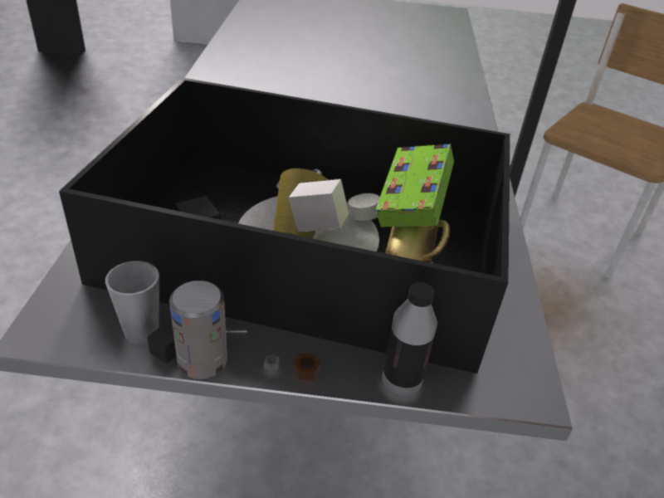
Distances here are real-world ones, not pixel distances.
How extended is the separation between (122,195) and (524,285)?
0.67 meters

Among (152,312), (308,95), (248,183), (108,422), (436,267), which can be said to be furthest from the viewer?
(108,422)

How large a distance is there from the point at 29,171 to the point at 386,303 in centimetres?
231.9

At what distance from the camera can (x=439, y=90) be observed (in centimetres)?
158.3

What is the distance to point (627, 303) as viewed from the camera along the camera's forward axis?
2.25 meters

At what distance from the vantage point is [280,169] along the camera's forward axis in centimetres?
119.4

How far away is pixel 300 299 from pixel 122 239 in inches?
10.29

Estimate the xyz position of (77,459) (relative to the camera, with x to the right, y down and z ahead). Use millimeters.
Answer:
(-668, 553, 1607)

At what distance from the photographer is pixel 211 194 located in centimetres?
113.6

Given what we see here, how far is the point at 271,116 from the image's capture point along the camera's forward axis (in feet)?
3.70

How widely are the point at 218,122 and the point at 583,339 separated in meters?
1.52

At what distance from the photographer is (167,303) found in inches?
35.88

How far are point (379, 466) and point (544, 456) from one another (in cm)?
47.3

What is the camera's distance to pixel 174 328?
2.498ft

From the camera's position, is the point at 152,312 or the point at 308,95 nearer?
the point at 152,312

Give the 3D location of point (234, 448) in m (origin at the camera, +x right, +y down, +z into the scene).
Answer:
(-0.265, 0.543, 1.665)

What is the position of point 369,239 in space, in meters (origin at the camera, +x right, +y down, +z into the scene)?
(0.064, -0.016, 1.037)

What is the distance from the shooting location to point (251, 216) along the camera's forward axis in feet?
3.48

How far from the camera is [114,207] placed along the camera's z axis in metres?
0.82

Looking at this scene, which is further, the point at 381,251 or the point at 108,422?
the point at 108,422

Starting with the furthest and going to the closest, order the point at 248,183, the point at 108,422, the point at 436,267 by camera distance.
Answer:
the point at 108,422, the point at 248,183, the point at 436,267

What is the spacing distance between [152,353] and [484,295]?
448 millimetres
